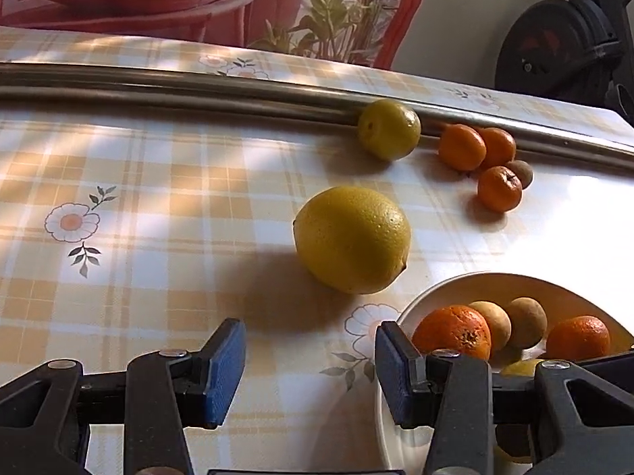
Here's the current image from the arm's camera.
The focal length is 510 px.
Which of these is closer to the viewer: the plate at (416, 444) or the yellow fruit at (352, 237)?
=> Going with the plate.
How wide is the yellow fruit at (352, 237), so I know how far to open the claw?
=> The yellow fruit at (352, 237): about 5.9 cm.
Measure the straight-line distance from the yellow fruit at (352, 237) to the plate at (416, 444).
=> Around 10.3 cm.
What's the distance from my viewpoint to the exercise bike at (570, 48)?
=> 120.3 cm.
